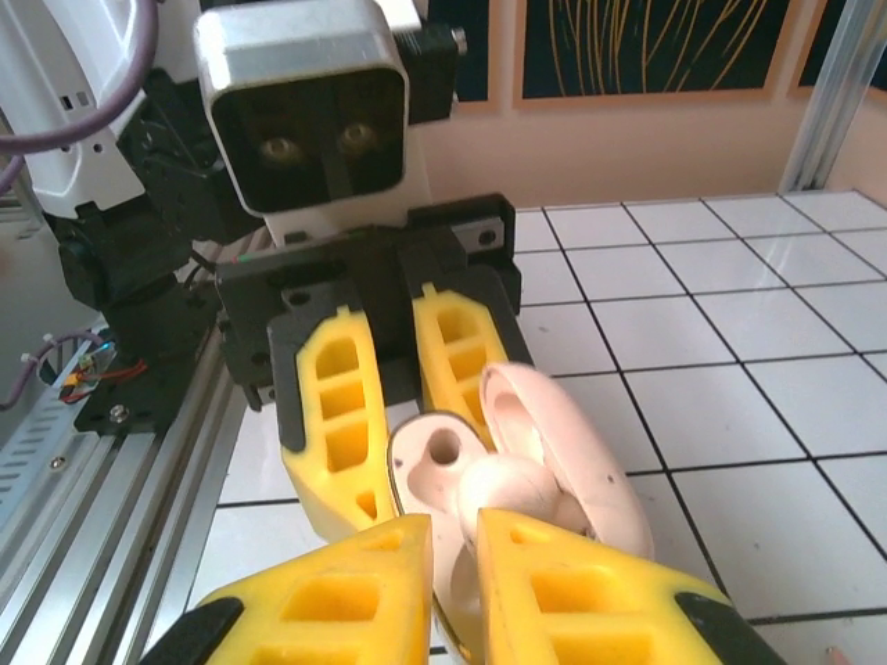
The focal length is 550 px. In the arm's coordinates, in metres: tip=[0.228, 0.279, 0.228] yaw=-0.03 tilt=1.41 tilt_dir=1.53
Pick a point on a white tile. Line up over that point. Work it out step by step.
White tile: at (790, 553)
Where the gripper would land: (454, 569)
Offset right in the picture: about 0.201 m
Offset up in the picture: about 0.126 m
Picture right, in the arm's axes = (cos(yaw), sin(yaw)) = (cos(-0.03), sin(-0.03)) = (1.000, -0.030)
Picture up, in the arm's axes = (-sin(yaw), cos(yaw)) = (0.030, 1.000)
Move = offset right * picture right + offset up * picture up = 0.201 * (1.000, -0.030) + 0.126 * (0.030, 1.000) = (0.205, 0.120) m
New position = tip + move = (0.228, 0.279) + (0.205, 0.120) = (0.433, 0.399) m
Length of the move = sqrt(0.205^2 + 0.120^2) = 0.238 m
Lined up already (within 0.02 m)? 0.238 >= 0.02, so no
